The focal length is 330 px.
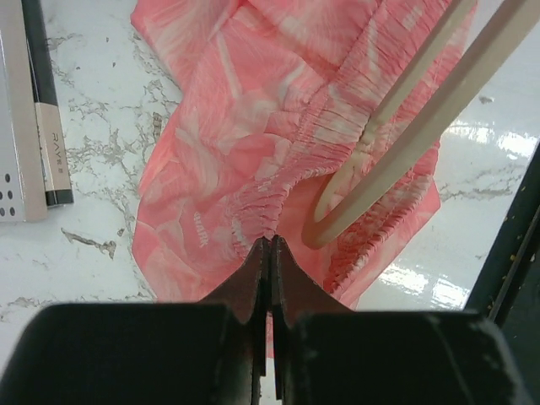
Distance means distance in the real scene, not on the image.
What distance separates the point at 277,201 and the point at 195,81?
143 millimetres

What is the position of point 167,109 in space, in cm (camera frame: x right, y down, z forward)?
(-9.6, -8.4, 29.4)

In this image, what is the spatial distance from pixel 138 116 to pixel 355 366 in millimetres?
314

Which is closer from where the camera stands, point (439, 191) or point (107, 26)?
point (439, 191)

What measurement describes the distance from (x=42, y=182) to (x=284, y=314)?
0.32 metres

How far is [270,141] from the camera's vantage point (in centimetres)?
23.6

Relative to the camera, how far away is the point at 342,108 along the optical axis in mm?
223

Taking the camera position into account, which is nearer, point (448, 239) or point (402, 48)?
point (402, 48)

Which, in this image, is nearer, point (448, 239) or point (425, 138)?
point (425, 138)

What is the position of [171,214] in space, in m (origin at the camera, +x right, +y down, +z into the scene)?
(-0.082, 0.009, 0.263)

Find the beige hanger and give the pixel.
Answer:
(413, 138)

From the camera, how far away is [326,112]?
22.5 centimetres

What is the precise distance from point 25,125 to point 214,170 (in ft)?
0.60

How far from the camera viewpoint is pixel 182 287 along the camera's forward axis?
0.814 feet

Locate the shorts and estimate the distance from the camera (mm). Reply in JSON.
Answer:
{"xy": [253, 152], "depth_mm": 239}

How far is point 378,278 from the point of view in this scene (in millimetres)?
274

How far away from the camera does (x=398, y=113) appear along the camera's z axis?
0.23 metres

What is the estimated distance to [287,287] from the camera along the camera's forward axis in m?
0.09

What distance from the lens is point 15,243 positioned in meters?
0.34
